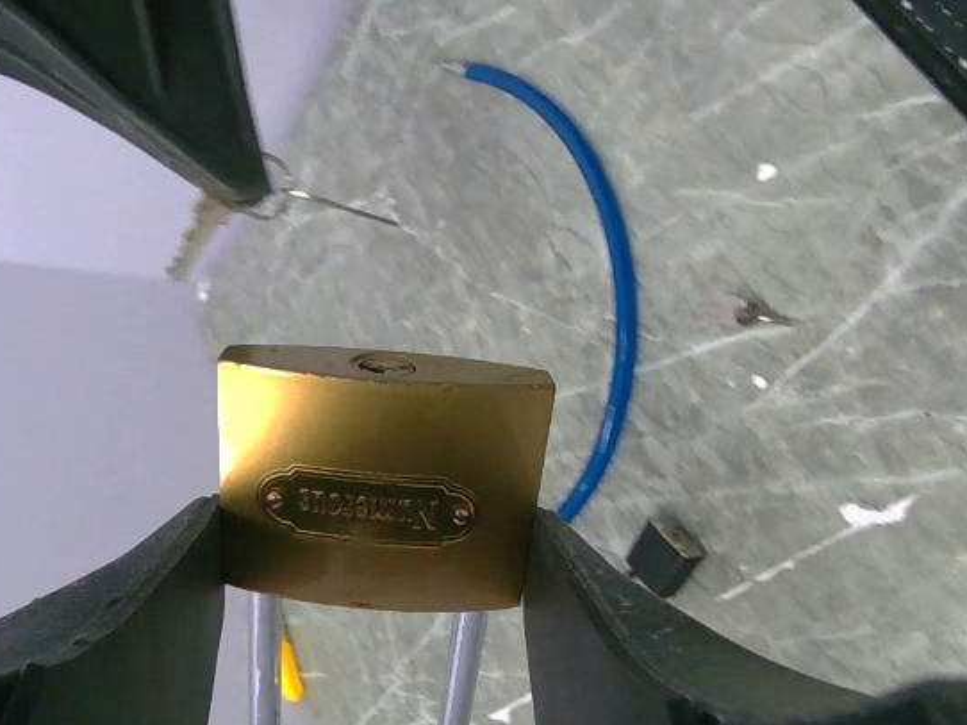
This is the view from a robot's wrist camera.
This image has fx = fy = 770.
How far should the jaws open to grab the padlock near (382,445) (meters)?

The padlock near (382,445) is approximately 0.055 meters in width.

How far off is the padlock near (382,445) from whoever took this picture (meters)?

The depth of the padlock near (382,445) is 0.129 meters.

